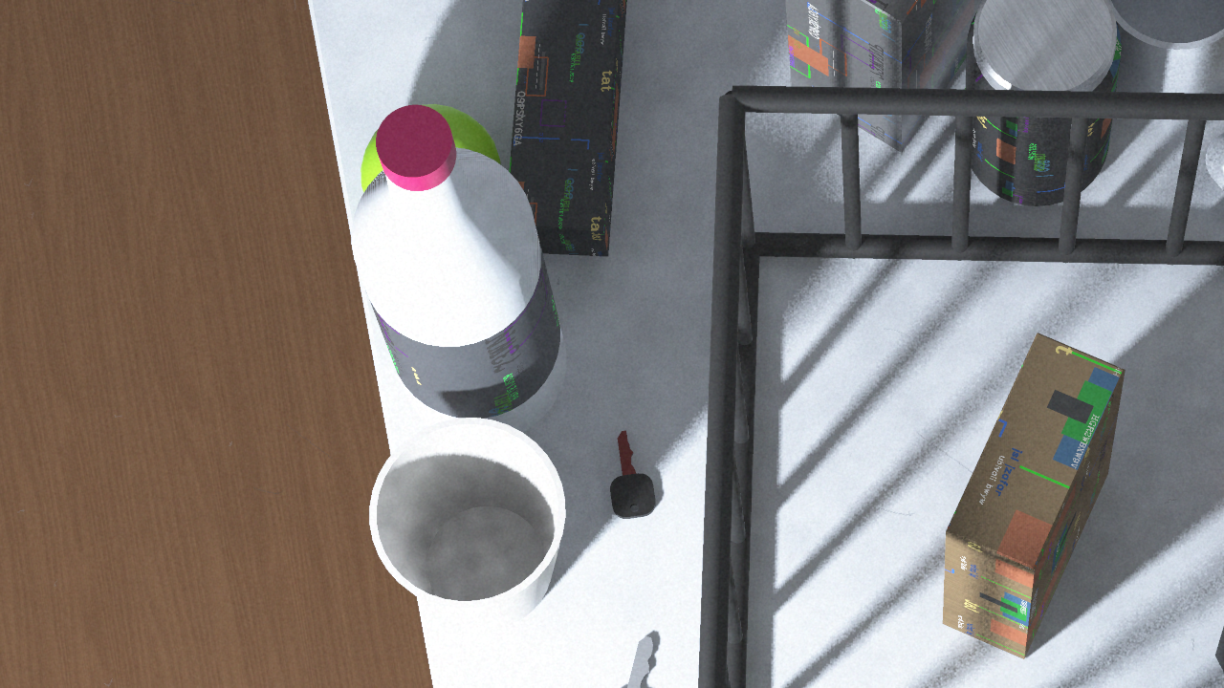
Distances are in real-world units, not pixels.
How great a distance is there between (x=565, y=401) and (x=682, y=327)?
0.063 meters

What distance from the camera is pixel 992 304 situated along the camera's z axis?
2.038 metres

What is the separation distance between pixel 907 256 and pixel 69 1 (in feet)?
3.043

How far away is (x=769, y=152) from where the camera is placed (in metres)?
2.066

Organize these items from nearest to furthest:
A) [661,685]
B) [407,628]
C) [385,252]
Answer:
[385,252], [661,685], [407,628]

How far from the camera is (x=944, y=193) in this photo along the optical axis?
2.055 m

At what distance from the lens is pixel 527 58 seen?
2.045 metres

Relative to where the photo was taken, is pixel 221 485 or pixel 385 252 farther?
pixel 221 485

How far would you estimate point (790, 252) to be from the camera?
2040 millimetres

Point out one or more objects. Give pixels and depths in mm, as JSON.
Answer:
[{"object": "cup", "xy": [469, 520], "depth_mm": 2020}, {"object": "key", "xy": [631, 486], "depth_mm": 2020}]

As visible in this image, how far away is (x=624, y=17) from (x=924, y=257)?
181mm

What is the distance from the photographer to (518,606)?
196.0 cm

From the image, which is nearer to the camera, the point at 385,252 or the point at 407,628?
the point at 385,252

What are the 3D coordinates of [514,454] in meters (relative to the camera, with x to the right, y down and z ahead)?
(-0.042, 0.048, 1.955)

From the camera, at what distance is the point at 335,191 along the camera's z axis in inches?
109.04

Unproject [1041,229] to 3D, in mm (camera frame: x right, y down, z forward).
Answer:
(195, -52, 2047)

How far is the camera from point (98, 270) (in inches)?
108.83

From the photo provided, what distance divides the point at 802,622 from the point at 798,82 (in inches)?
9.83
